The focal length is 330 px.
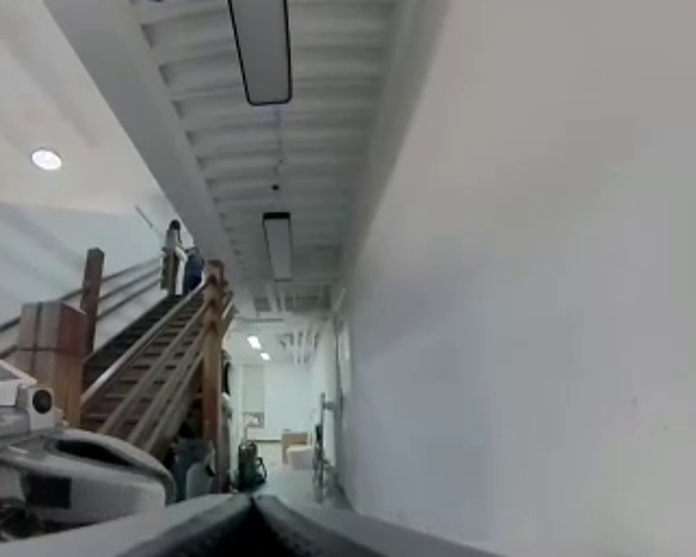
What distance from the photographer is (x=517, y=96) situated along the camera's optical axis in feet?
2.487

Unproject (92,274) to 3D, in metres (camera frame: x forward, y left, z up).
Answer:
(2.867, 2.735, 0.139)

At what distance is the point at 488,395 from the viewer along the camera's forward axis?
35.59 inches

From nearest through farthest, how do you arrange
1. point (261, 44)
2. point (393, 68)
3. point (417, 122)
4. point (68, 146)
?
point (261, 44) < point (417, 122) < point (393, 68) < point (68, 146)

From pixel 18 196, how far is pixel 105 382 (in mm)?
2429

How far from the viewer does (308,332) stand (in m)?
4.167

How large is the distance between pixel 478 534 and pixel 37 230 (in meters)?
3.730

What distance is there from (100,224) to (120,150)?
133.7cm

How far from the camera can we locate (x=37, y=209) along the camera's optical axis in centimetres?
220.1

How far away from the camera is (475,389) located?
97.5cm

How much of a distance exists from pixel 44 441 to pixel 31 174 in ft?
11.472

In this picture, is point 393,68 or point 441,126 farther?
point 393,68

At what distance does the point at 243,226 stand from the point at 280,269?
25.68 inches

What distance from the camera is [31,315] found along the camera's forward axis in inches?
27.05

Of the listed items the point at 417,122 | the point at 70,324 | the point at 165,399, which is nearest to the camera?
the point at 70,324

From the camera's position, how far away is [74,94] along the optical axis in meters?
1.721

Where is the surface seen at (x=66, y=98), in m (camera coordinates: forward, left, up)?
(1.714, 1.916, 1.433)

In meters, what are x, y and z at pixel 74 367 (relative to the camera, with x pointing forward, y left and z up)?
(0.744, 0.822, -0.254)

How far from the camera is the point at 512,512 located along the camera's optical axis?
0.686 metres

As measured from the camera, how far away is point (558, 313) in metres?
0.665

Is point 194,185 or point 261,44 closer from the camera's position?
point 261,44

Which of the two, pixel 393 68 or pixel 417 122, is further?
pixel 393 68

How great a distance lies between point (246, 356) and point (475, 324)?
134.65 inches
